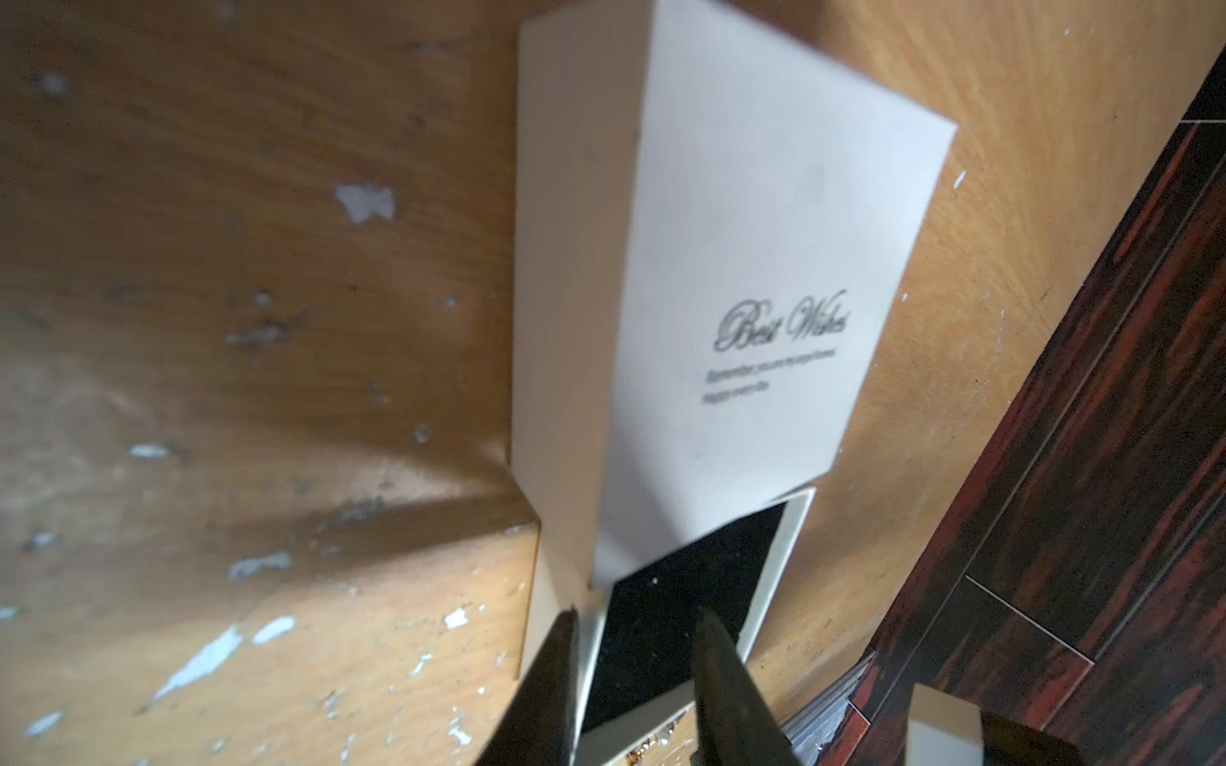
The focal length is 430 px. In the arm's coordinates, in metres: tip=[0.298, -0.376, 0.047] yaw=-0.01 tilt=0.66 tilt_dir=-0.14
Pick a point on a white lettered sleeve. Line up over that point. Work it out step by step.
White lettered sleeve: at (762, 264)
Spot straight below the gripper: (551, 533)
Offset right in the picture ≈ 0.025 m
Offset up in the picture ≈ 0.072 m
Picture right, in the arm's axes = (cos(yaw), sin(yaw)) = (cos(-0.01), sin(-0.01)) = (1.000, -0.010)
Picture up, in the arm's axes = (-sin(yaw), cos(yaw)) = (0.010, 1.000)
Move = offset right × picture right + offset up × picture up = 0.025 × (1.000, -0.010) + 0.072 × (0.010, 1.000) = (0.026, 0.072) m
Goal = tip + move = (0.298, -0.376) + (0.026, 0.072) = (0.324, -0.304) m
Length of the move = √(0.026² + 0.072²) = 0.077 m
Lined up to begin with (within 0.02 m)? 0.077 ≥ 0.02, so no
